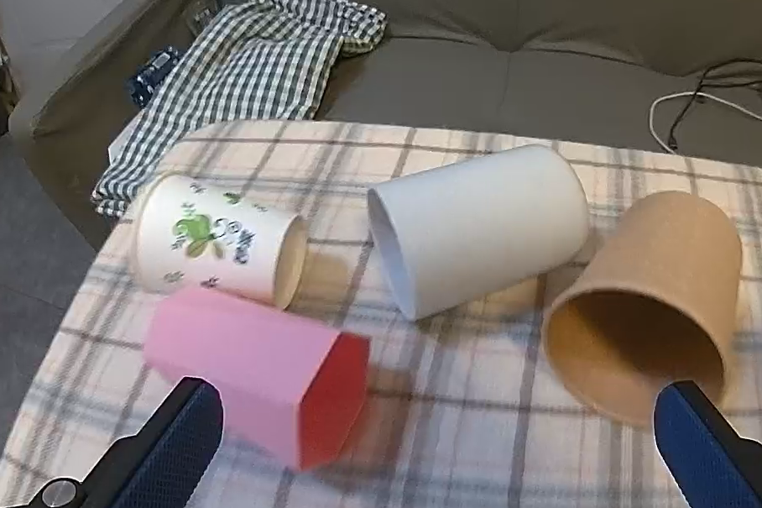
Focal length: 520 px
If you cut out the plain white cup near x=480, y=240 and the printed white cup near x=220, y=244 and pasted them in a row reversing their left-to-right order, which would be leftmost, the printed white cup near x=220, y=244 or the plain white cup near x=480, y=240?
the plain white cup
Which way should the camera pan to push the printed white cup near x=220, y=244 further from the centre of the view, right or left?
right
To stop the pink cup near x=258, y=387 from being pushed sideways into the plain white cup near x=480, y=240, which side of the pink cup near x=258, y=387 should a stopper go on, left or right, as the camera sees it?
right
